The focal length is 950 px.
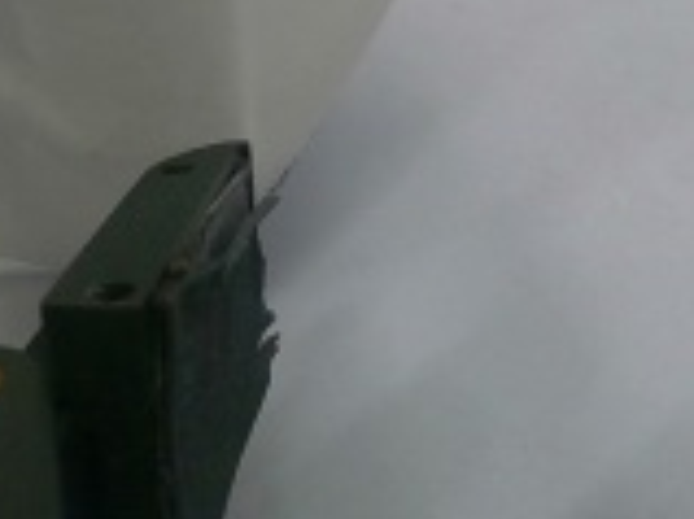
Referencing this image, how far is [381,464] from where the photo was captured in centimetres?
12.1

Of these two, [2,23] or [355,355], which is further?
[355,355]

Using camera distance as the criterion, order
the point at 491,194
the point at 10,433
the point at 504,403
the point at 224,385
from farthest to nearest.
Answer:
the point at 491,194, the point at 504,403, the point at 224,385, the point at 10,433

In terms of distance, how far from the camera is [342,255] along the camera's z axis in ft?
0.452

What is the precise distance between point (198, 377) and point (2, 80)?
41mm

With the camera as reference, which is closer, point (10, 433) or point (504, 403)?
point (10, 433)

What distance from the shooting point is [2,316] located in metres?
0.126

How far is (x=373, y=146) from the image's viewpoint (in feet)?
0.492

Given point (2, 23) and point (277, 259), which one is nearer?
point (2, 23)

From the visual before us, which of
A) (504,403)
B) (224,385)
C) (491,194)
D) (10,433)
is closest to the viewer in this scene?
(10,433)

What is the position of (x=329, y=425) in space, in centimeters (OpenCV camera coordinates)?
(-0.2, 2.1, 12.3)

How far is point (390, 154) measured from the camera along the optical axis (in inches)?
5.88

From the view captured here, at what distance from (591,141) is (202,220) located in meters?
0.093

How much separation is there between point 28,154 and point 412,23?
0.268 ft

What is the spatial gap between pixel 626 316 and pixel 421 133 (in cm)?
4.4

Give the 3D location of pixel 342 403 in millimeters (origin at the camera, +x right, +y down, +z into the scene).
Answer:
(0, 19, 125)

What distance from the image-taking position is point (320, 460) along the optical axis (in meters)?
0.120

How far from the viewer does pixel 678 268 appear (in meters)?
0.145

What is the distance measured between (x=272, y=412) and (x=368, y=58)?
6.7cm

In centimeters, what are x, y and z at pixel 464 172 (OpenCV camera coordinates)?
(1.9, -1.4, 15.0)

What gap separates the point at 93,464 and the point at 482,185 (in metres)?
0.089

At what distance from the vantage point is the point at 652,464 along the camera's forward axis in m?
0.126

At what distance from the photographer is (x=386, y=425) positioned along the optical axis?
124mm
